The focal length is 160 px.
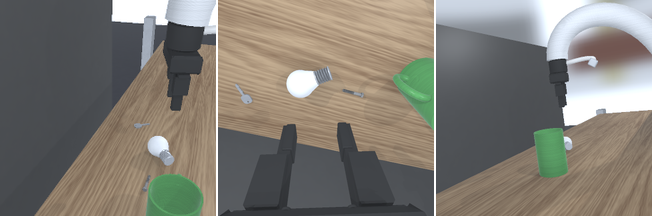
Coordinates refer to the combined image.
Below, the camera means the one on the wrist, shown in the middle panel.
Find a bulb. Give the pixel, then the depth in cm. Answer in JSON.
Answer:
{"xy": [306, 81], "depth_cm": 26.0}

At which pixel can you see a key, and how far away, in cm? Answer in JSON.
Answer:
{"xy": [244, 96], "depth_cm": 31.5}

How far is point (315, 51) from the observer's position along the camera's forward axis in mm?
274

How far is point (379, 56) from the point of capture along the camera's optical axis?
0.285m

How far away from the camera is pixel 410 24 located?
0.846 ft

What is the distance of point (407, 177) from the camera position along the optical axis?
2.896 feet

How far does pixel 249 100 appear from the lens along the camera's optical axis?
0.321 meters

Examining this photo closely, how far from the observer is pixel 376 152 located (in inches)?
16.95

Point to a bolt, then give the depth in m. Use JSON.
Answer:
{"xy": [353, 92], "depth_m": 0.317}

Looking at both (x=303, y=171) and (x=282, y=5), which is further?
(x=303, y=171)

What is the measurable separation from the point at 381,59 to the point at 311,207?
574 millimetres

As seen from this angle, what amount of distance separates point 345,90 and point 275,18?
6.77 inches

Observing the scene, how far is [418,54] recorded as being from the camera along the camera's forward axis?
0.286 meters

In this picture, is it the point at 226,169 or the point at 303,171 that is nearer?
the point at 226,169

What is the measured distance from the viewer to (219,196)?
0.524 metres

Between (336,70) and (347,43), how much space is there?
0.051m

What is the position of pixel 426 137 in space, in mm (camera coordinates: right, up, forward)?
(247, -72, 405)

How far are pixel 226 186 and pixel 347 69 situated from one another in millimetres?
595

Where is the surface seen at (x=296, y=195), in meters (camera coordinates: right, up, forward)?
(-0.115, -0.341, 0.612)

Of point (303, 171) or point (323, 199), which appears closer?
point (323, 199)
